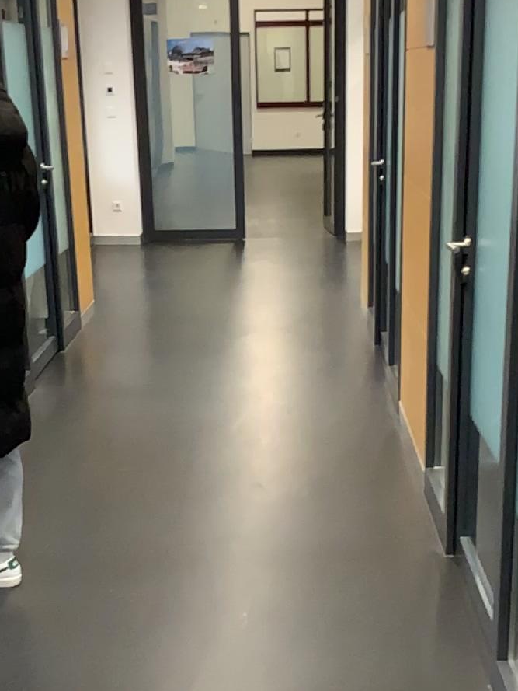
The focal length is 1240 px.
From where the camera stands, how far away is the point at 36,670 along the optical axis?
327 centimetres

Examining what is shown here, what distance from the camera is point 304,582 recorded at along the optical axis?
3794 mm

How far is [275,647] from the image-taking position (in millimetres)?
3364

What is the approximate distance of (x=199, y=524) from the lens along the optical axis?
433 cm

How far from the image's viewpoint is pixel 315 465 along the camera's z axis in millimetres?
4922
